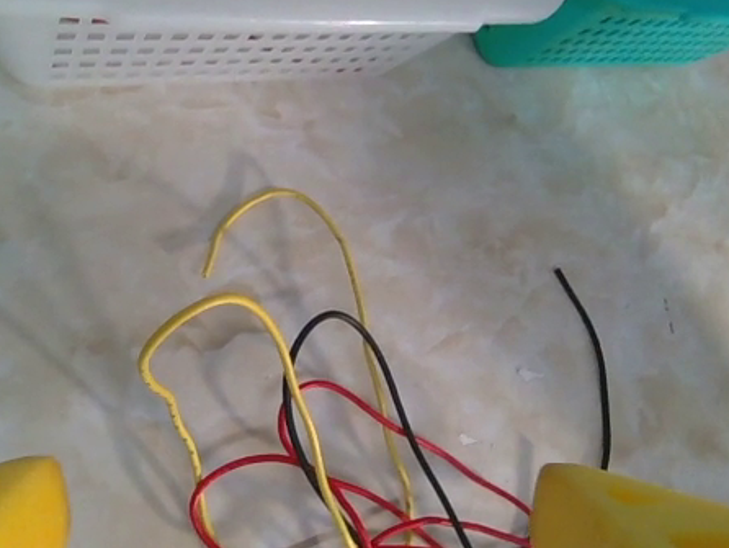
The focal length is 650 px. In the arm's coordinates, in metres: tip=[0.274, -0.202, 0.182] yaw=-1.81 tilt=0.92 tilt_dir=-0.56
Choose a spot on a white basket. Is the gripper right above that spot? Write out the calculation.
White basket: at (192, 5)
Going straight down, the gripper lands at: (123, 514)
Error right in the image ≈ -0.012 m, after correcting for the viewing angle (in raw pixels, the point is right of the landing spot)
Error up in the image ≈ 0.144 m
Image right, in the arm's axes = (cos(yaw), sin(yaw)) = (cos(-1.81), sin(-1.81)) = (-0.237, -0.972)
Image up, in the arm's axes = (-sin(yaw), cos(yaw)) = (0.972, -0.237)
Move = error right × image right + error up × image up = -0.012 × (-0.237, -0.972) + 0.144 × (0.972, -0.237) = (0.143, -0.022) m
New position = tip + move = (0.274, -0.202) + (0.143, -0.022) = (0.417, -0.224) m
Length of the move = √(0.143² + (-0.022)²) = 0.145 m
Lined up (within 0.02 m)? 0.145 ≥ 0.02, so no
